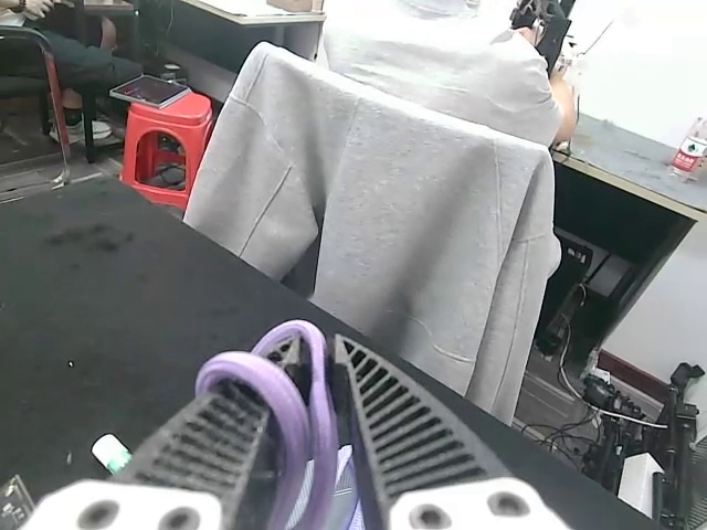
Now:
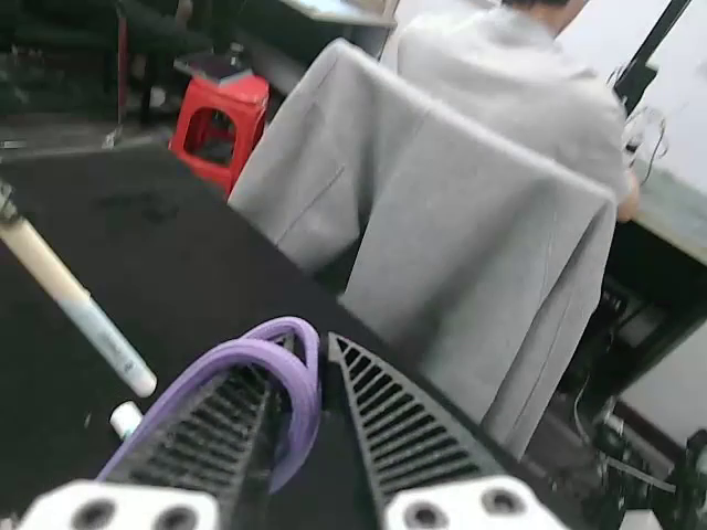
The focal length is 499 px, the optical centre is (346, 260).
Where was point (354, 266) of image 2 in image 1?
[318, 264]
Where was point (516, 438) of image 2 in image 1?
[503, 404]
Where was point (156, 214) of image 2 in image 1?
[109, 244]
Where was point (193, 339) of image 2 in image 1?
[165, 360]
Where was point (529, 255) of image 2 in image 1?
[481, 222]
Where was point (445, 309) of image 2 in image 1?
[413, 289]
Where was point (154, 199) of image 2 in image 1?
[105, 230]
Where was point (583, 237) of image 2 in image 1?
[529, 197]
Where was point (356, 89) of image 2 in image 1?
[287, 88]
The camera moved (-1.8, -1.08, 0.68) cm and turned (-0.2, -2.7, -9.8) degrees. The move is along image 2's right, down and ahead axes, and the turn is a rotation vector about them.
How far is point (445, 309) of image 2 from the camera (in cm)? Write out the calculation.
Same point in image 1: (413, 289)
Lens distortion: small
Corrected for the turn = (413, 289) rotated by (0.2, 2.7, 9.8) degrees = (431, 301)
Disparity in x = 431 - 445 = -14 px
Pixels from centre = 431 - 346 = 85 px
Depth = (focal length * move right - pixels from centre * move ahead) / disparity = (499 * (-1.8) - 85 * 0.68) / (-14) = (-898.2 - 57.8) / (-14) = -956 / (-14) = 68.3 cm
